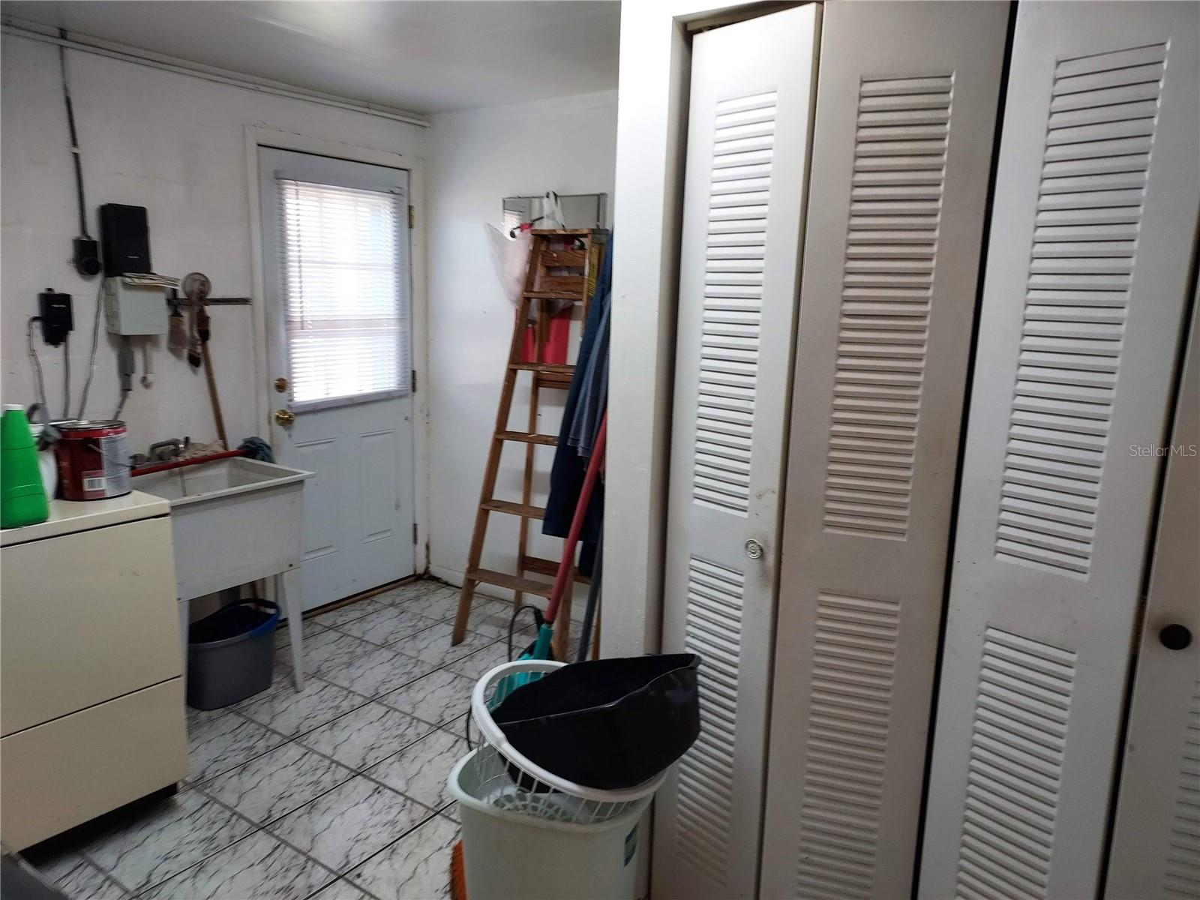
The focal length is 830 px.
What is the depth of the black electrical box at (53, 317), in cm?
279.4
